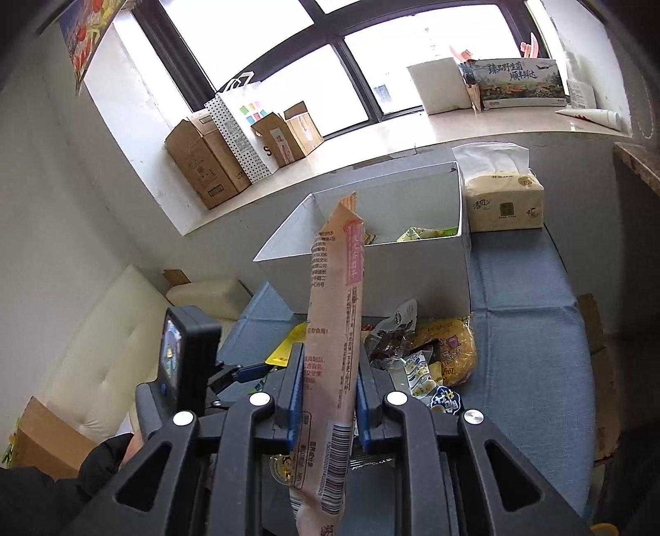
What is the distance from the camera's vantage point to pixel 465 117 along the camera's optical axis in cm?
47.6

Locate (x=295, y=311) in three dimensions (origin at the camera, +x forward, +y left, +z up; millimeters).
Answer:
(428, 51, -44)

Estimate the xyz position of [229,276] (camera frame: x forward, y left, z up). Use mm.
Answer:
(1001, 399, 40)

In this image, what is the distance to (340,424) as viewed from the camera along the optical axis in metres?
0.086

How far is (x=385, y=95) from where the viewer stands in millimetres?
782

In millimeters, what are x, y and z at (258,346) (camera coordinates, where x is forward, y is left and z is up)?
(413, 113, -103)

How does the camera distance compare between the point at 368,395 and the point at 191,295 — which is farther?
the point at 191,295

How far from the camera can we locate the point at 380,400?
0.079 meters

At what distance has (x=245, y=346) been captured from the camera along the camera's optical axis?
1.405 ft

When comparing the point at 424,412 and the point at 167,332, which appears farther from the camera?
the point at 167,332

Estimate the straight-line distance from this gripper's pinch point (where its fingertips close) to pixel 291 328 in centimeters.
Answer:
28.5

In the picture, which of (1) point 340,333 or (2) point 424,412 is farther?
(1) point 340,333

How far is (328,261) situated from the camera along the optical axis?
11.4 centimetres

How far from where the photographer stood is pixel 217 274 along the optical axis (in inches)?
40.75

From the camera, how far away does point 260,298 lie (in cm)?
51.7

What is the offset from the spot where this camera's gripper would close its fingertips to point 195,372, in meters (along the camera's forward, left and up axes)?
(0.026, 0.093, -0.025)

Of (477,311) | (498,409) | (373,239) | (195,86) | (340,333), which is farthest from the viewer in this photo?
(195,86)

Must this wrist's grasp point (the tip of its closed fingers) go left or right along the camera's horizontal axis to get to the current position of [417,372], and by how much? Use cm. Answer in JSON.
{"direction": "right", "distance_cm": 8.2}

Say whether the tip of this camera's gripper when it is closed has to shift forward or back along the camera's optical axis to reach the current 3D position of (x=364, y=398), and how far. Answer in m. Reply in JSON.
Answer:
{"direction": "back", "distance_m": 0.048}

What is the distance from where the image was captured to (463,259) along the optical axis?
0.218 m

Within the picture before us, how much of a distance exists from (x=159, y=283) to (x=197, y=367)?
1.401 meters

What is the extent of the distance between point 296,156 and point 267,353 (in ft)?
2.450

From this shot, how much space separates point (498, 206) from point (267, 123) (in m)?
0.804

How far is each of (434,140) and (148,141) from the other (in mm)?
1061

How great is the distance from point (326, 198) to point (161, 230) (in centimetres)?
87.6

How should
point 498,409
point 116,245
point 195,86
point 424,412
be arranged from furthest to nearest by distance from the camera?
1. point 116,245
2. point 195,86
3. point 498,409
4. point 424,412

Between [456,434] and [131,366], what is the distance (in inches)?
56.19
